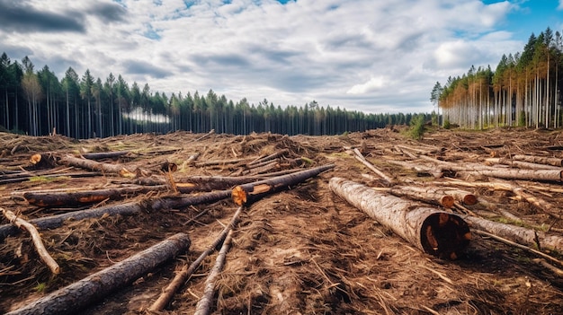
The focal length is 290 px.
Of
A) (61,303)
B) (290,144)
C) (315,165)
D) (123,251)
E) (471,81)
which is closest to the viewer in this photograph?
(61,303)

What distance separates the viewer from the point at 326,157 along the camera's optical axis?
50.4ft

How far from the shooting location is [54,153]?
15.6m

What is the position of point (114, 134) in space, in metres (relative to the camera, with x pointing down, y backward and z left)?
(-4.96, -60.91, 35.36)

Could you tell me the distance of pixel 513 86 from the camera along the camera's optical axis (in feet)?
145

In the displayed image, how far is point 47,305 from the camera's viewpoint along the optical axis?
2.99 m

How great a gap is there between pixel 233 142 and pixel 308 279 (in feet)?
42.4

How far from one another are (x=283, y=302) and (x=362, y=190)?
14.5ft

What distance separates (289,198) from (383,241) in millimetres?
3437

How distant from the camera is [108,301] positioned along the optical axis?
3541 mm

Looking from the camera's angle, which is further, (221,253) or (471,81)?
(471,81)

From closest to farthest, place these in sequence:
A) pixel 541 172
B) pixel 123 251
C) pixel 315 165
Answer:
pixel 123 251
pixel 541 172
pixel 315 165

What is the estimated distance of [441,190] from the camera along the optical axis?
20.0ft

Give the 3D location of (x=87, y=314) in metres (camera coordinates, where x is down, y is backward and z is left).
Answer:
(1.78, -3.25, 2.19)

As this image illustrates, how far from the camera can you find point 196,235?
19.7 feet

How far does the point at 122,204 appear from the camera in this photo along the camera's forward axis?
667 centimetres

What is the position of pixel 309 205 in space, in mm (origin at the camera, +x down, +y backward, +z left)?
(1345, -7961, -785)

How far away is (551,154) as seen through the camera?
1208 centimetres

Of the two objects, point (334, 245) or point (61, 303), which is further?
point (334, 245)

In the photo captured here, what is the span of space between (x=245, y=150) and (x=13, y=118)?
49939mm

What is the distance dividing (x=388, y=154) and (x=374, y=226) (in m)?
11.2

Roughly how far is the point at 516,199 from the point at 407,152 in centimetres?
921

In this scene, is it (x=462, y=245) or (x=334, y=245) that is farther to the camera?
(x=334, y=245)
